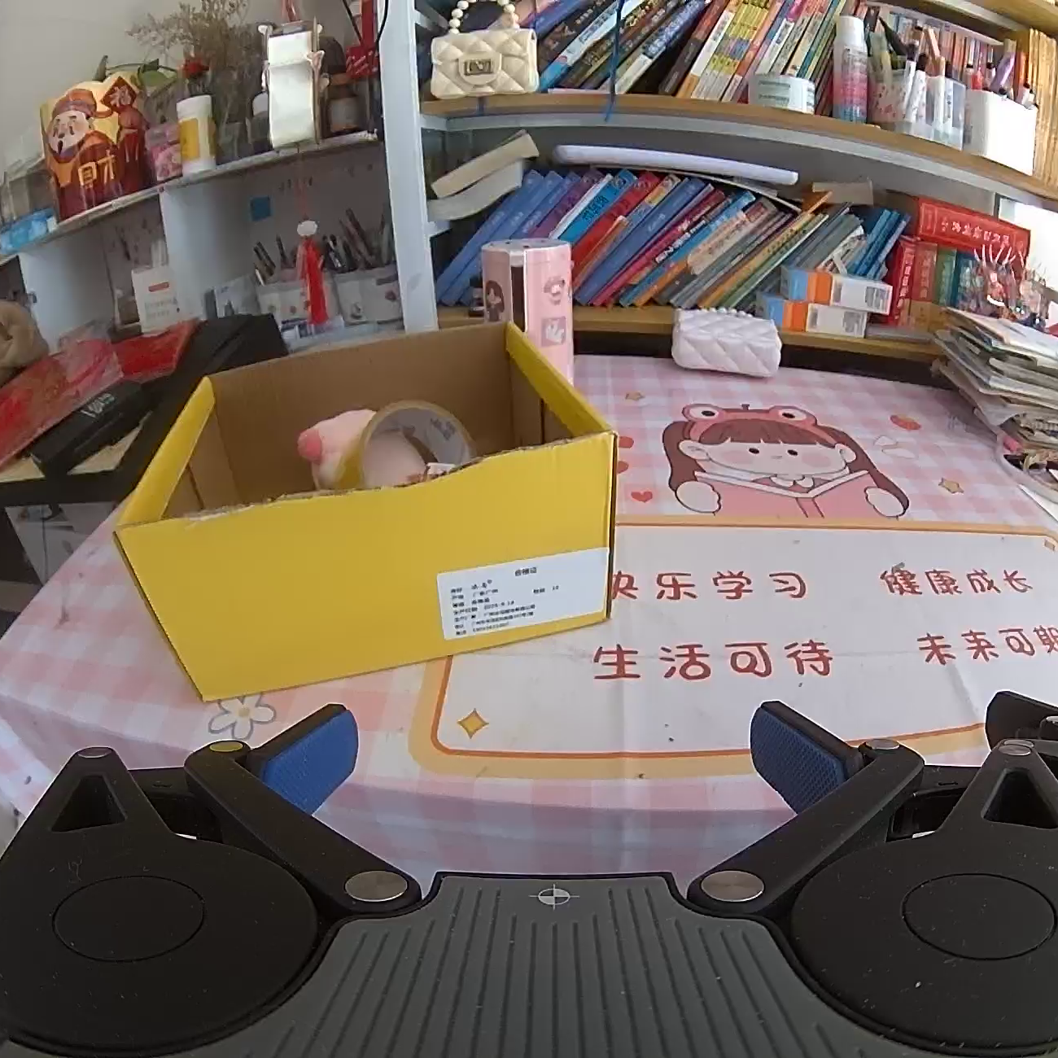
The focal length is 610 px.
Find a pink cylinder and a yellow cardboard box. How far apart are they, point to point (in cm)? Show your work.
Pink cylinder: at (524, 273), depth ≈ 47.6 cm
Yellow cardboard box: at (271, 582), depth ≈ 25.7 cm
Gap across the image ≈ 27.5 cm
Depth gap = 47.6 - 25.7 = 21.9 cm
Distance = √(gap across the image² + depth gap²) = √(27.5² + 21.9²) = 35.2 cm
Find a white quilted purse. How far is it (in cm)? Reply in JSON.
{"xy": [483, 60], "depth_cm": 50.3}
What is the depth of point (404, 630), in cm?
29.9
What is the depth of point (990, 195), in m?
0.710
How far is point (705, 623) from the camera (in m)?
0.339
